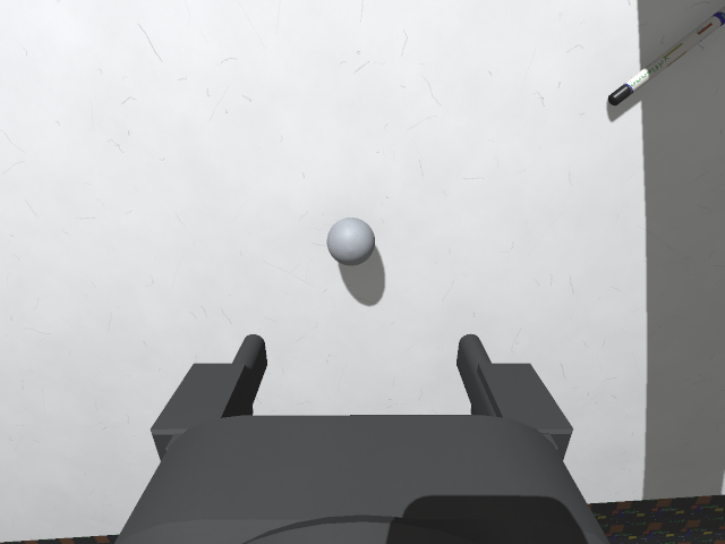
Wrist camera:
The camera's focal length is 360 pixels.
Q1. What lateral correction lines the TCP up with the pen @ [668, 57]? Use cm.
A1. right 19.8 cm

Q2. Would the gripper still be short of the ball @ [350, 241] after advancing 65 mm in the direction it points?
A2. yes

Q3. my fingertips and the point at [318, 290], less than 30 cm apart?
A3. yes

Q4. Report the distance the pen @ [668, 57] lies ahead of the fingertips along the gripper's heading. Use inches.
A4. about 5.5 in

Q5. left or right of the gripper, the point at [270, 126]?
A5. left

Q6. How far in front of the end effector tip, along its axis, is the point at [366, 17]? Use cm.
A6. about 14.8 cm

